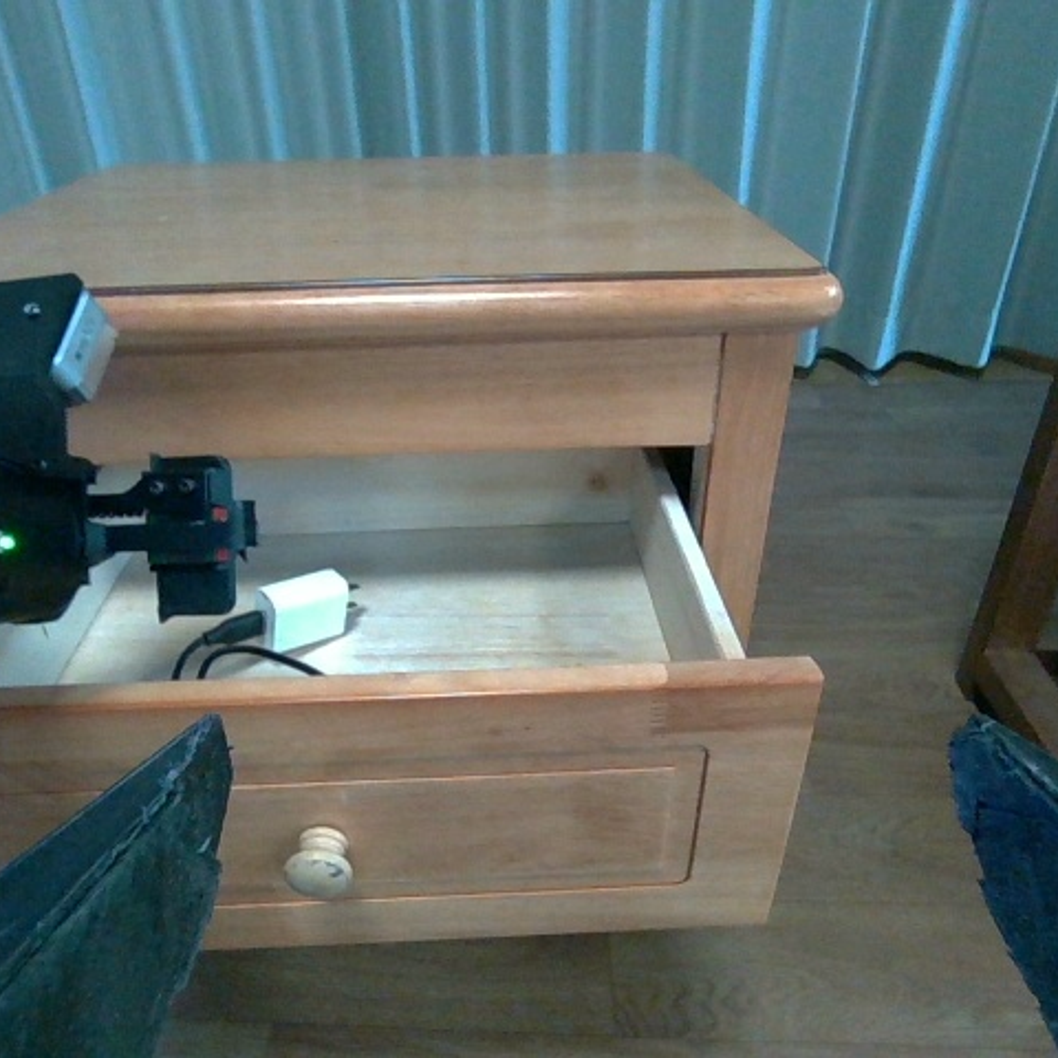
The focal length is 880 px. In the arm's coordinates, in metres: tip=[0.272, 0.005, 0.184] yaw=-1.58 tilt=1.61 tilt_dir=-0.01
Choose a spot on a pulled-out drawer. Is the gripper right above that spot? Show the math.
Pulled-out drawer: pixel (691, 578)
Going straight down, the gripper lands: below the picture
Error right in the picture ≈ 0.074 m
Error up in the picture ≈ 0.287 m
Picture right, in the arm's axes = (cos(yaw), sin(yaw)) = (cos(-1.58), sin(-1.58)) = (-0.009, -1.000)
Picture up, in the arm's axes = (-sin(yaw), cos(yaw)) = (1.000, -0.009)
Move = error right × picture right + error up × picture up = 0.074 × (-0.009, -1.000) + 0.287 × (1.000, -0.009) = (0.286, -0.077) m
Target = tip + move = (0.272, 0.005) + (0.286, -0.077) = (0.558, -0.072) m
Length of the move = √(0.286² + (-0.077)²) = 0.296 m
Lined up (within 0.02 m)? 0.296 ≥ 0.02, so no
